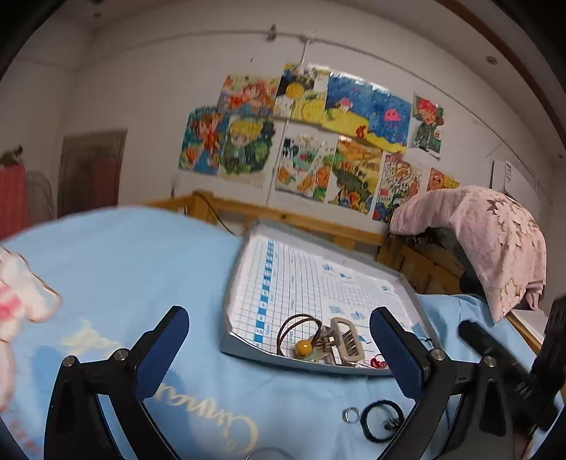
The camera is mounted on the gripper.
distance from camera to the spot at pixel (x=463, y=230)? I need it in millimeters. 490
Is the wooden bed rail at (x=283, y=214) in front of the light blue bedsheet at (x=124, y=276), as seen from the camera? no
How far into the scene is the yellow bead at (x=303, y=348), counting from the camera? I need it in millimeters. 203
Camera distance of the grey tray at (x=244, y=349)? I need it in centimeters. 18.3
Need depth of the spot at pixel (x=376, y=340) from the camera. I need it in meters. 0.094
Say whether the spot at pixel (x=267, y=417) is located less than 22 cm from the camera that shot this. yes
